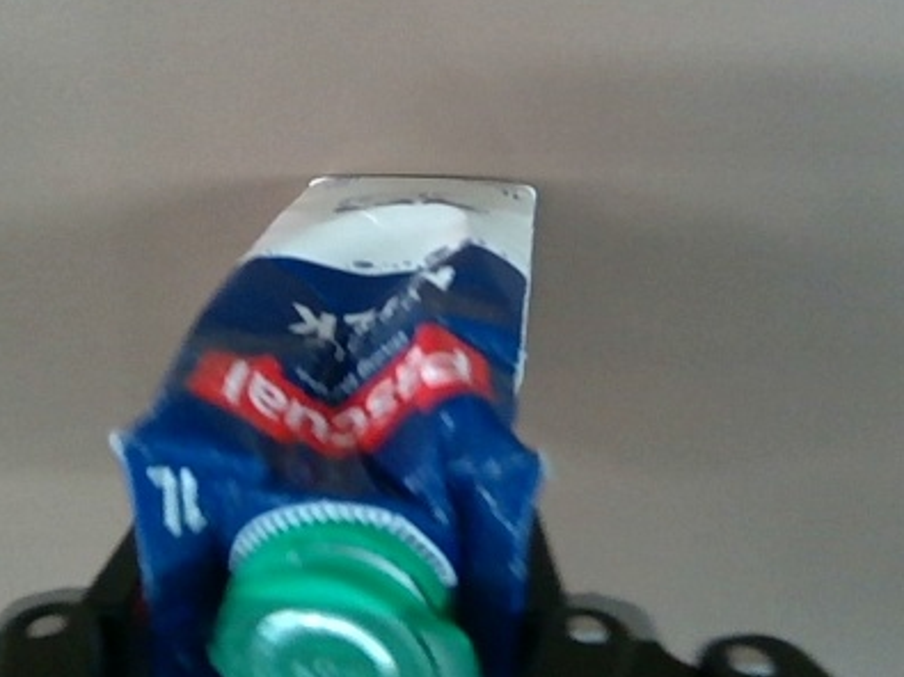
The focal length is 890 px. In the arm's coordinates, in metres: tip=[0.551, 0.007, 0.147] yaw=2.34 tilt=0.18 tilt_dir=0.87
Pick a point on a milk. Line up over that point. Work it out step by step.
Milk: pixel (367, 362)
Going straight down, the gripper lands at: (362, 278)
Offset right in the picture ≈ 0.004 m
Offset up in the picture ≈ 0.043 m, ignoring height (the point only appears below the landing spot because of the viewpoint)
Picture right, in the arm's axes = (cos(yaw), sin(yaw)) = (cos(2.34), sin(2.34)) = (-0.696, 0.718)
Picture up, in the arm's axes = (-sin(yaw), cos(yaw)) = (-0.718, -0.696)
Move = offset right * picture right + offset up * picture up = 0.004 * (-0.696, 0.718) + 0.043 * (-0.718, -0.696) = (-0.034, -0.027) m
Target = tip + move = (0.551, 0.007) + (-0.034, -0.027) = (0.517, -0.020) m
Length of the move = sqrt((-0.034)^2 + (-0.027)^2) = 0.043 m
Already lined up (within 0.02 m)? 0.043 >= 0.02, so no
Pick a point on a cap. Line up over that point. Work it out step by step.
Cap: pixel (346, 662)
Going straight down, the gripper lands at: (362, 278)
Offset right in the picture ≈ 0.002 m
Offset up in the picture ≈ 0.024 m, ignoring height (the point only appears below the landing spot because of the viewpoint)
Picture right, in the arm's axes = (cos(yaw), sin(yaw)) = (cos(2.34), sin(2.34)) = (-0.696, 0.718)
Picture up, in the arm's axes = (-sin(yaw), cos(yaw)) = (-0.718, -0.696)
Move = offset right * picture right + offset up * picture up = 0.002 * (-0.696, 0.718) + 0.024 * (-0.718, -0.696) = (-0.019, -0.015) m
Target = tip + move = (0.551, 0.007) + (-0.019, -0.015) = (0.532, -0.008) m
Length of the move = sqrt((-0.019)^2 + (-0.015)^2) = 0.024 m
Already lined up (within 0.02 m)? 0.024 >= 0.02, so no
